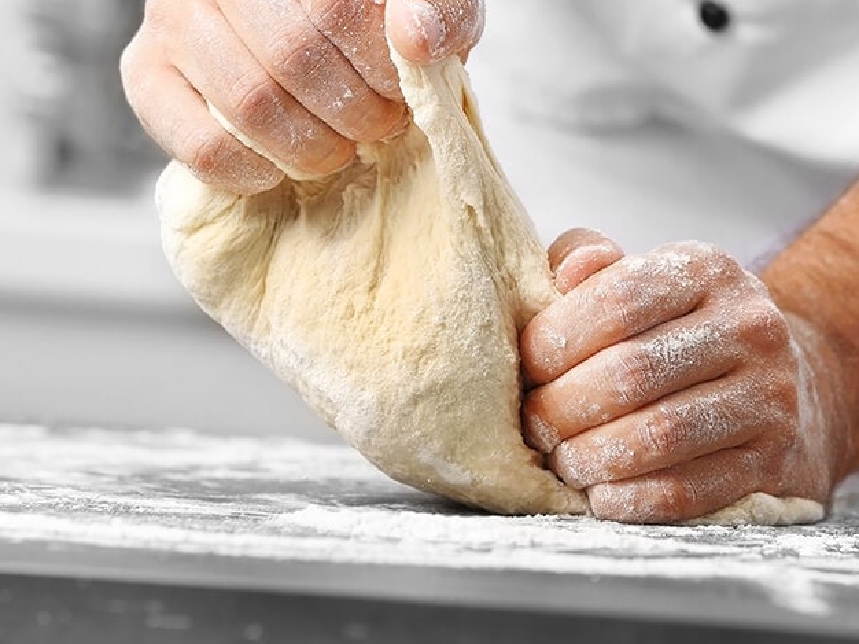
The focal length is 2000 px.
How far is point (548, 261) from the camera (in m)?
0.676
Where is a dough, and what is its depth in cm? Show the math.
Location: (398, 298)
Opposite edges: (168, 166), (815, 518)
Apparent size = √((815 − 168)² + (518 − 166)²) = 737 px
Actual size ≈ 24.0 cm
Distance = focal length × actual size / apparent size = 2000 × 24.0 / 737 = 65.1 cm
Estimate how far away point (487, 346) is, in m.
0.639
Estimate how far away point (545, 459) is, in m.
0.653
